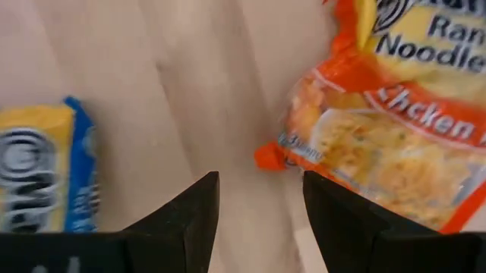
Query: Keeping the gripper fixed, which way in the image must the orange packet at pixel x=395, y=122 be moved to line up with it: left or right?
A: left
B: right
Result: A
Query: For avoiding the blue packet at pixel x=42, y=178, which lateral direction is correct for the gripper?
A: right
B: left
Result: A
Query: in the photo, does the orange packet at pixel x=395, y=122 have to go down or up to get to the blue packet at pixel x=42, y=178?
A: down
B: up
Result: A
